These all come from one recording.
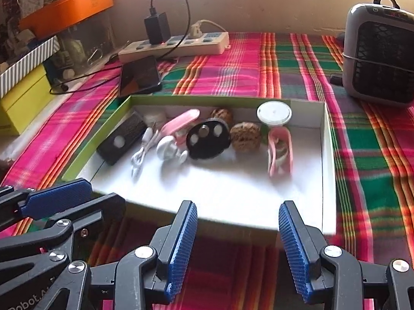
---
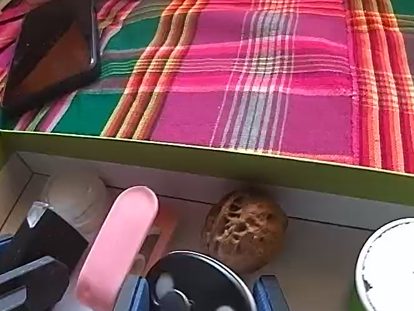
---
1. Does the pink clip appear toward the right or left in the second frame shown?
Left
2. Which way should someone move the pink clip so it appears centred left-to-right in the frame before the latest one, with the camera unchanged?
Left
